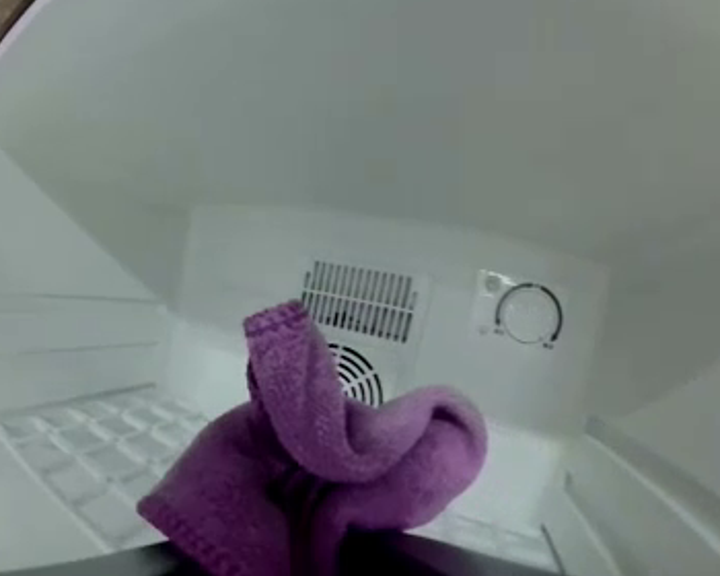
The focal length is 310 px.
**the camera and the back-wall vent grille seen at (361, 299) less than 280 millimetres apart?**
Yes.

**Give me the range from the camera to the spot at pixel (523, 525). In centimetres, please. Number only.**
17

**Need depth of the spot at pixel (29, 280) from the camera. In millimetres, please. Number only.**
141

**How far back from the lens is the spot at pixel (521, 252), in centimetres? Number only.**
20

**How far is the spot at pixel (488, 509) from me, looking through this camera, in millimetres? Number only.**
176

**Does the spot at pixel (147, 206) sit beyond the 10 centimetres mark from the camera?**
Yes.

